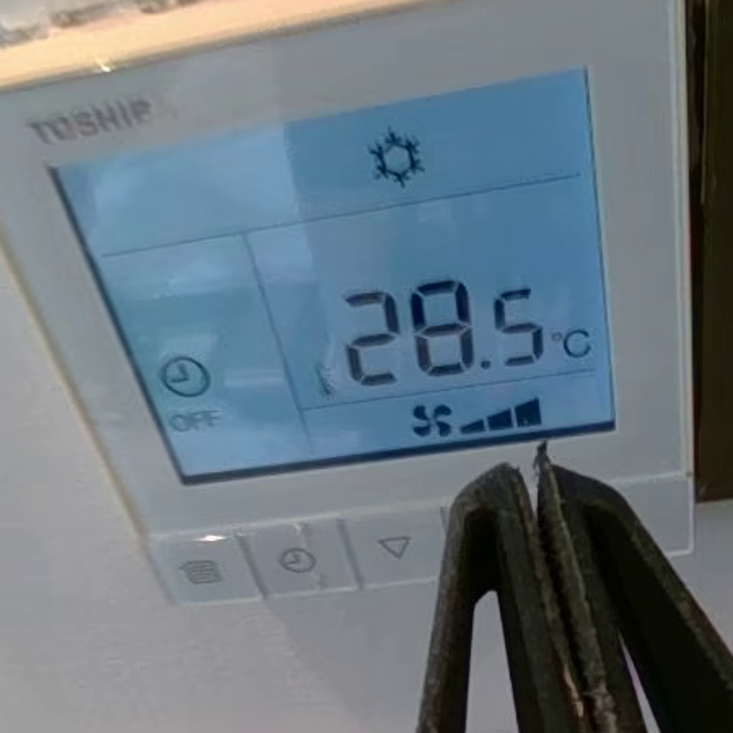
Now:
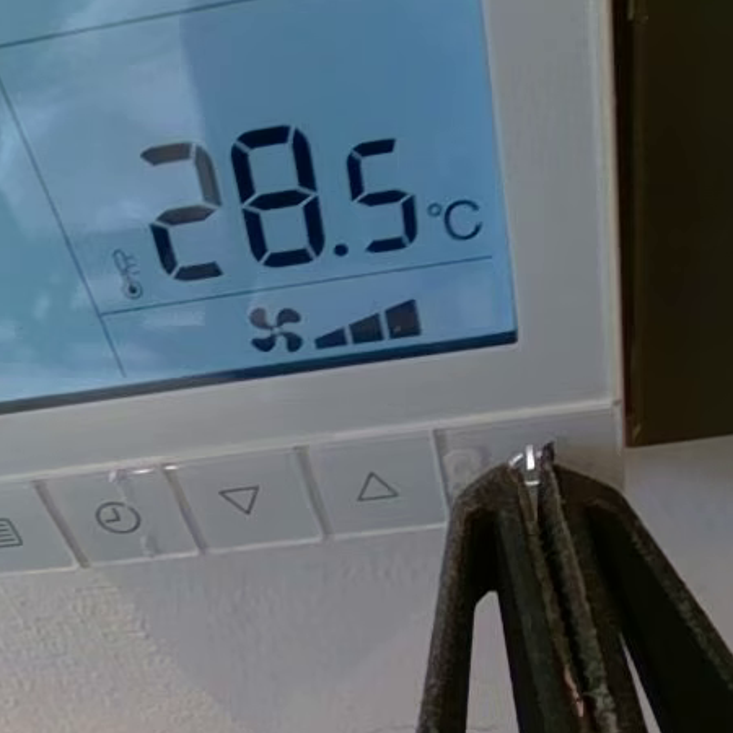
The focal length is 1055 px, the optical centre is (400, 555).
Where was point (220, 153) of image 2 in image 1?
[403, 298]
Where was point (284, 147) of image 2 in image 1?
[449, 294]
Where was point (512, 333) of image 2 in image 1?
[610, 422]
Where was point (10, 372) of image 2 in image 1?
[228, 450]
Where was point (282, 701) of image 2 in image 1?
[403, 710]
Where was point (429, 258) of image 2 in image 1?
[551, 369]
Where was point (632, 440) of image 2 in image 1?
[699, 499]
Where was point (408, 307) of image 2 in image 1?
[533, 404]
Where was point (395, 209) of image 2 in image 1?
[527, 336]
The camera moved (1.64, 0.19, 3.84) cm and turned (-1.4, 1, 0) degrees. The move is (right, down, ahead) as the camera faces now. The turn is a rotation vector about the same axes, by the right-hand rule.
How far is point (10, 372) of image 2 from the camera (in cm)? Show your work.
Same point in image 1: (228, 450)
Lens distortion: small
Corrected for the turn = (228, 450) rotated by (1.4, -1, 0) degrees = (209, 424)
Shift in x = 209 − 10 = 199 px
Pixels from centre = 209 − 400 = -191 px
Depth = (focal length × move right − pixels from centre × move ahead) ÷ shift = (1055 × 1.64 − (-191) × 3.84) ÷ 199 = (1730.2 − (-733.44)) ÷ 199 = 2463.64 ÷ 199 = 12.4 cm
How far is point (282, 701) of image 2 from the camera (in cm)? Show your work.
Same point in image 1: (403, 710)
Lens distortion: small
Corrected for the turn = (403, 710) rotated by (1.4, -1, 0) degrees = (385, 684)
Shift in x = 385 − 282 = 103 px
Pixels from centre = 385 − 400 = -15 px
Depth = (focal length × move right − pixels from centre × move ahead) ÷ shift = (1055 × 1.64 − (-15) × 3.84) ÷ 103 = (1730.2 − (-57.6)) ÷ 103 = 1787.8 ÷ 103 = 17.4 cm
